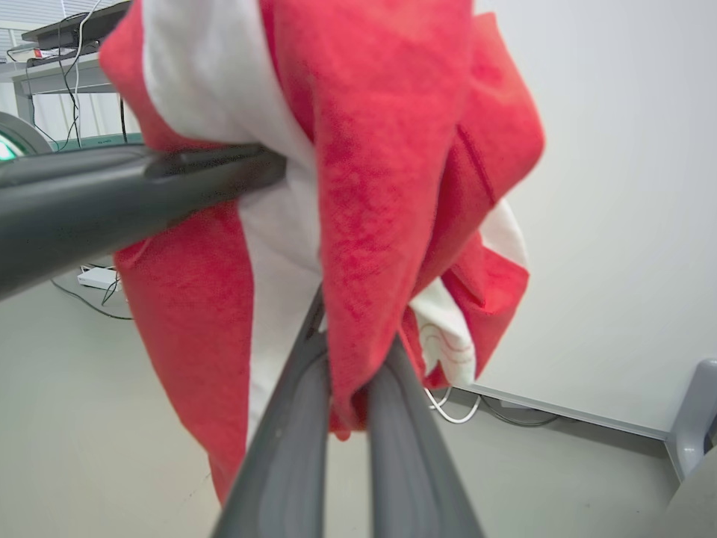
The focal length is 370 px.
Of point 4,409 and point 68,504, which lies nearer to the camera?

Point 68,504

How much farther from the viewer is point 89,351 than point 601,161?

48.0 cm

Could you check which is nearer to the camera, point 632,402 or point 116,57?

Point 116,57

